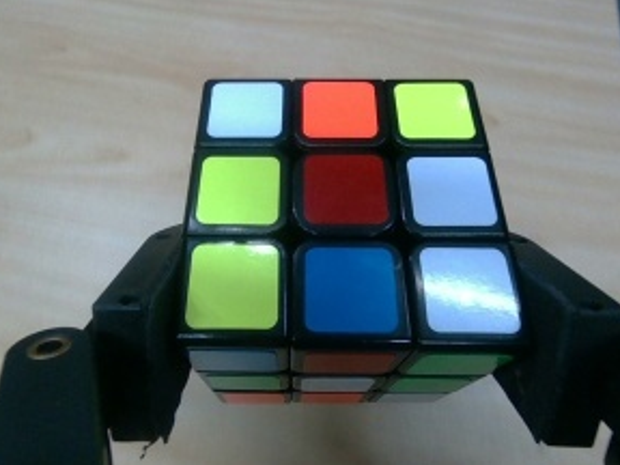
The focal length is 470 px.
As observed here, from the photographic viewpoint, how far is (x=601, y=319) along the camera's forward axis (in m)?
0.063

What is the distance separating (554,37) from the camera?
258 millimetres

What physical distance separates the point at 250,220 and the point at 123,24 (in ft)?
0.792

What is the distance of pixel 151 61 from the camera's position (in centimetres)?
24.6

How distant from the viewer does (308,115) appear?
3.27 inches

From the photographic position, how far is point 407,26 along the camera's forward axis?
0.860 feet

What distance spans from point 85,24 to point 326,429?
9.96 inches

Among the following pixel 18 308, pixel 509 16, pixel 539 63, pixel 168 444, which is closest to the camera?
pixel 168 444

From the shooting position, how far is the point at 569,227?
0.640 ft

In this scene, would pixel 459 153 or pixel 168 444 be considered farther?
pixel 168 444

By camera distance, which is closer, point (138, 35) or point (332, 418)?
point (332, 418)

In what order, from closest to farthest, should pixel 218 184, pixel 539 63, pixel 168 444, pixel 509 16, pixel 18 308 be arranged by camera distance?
pixel 218 184 < pixel 168 444 < pixel 18 308 < pixel 539 63 < pixel 509 16

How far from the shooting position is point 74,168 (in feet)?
0.681

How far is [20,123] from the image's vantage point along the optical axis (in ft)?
0.728

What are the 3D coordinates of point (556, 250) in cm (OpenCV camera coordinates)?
(9.7, 0.7, 18.9)

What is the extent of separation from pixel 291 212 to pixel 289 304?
0.050 feet

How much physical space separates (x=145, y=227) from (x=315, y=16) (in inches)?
6.25

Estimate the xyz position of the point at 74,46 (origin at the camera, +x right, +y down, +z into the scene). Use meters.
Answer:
(-0.130, -0.103, 0.252)

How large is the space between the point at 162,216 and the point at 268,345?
0.142 m

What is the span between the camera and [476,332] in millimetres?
68

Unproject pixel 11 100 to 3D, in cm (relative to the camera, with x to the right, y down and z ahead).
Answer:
(-15.2, -6.7, 23.0)

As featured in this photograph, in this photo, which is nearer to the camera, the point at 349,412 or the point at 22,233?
the point at 349,412
